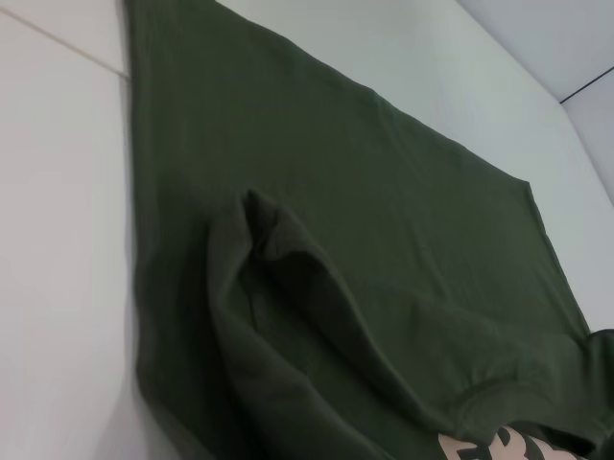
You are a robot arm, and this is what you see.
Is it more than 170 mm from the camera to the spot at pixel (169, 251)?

yes

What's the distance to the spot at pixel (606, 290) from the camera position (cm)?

72.7 cm

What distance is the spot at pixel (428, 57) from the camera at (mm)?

699 mm

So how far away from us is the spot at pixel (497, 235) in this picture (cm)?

55.8 cm

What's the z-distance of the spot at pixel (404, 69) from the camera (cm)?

62.0 cm

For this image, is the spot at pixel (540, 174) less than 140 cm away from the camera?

yes

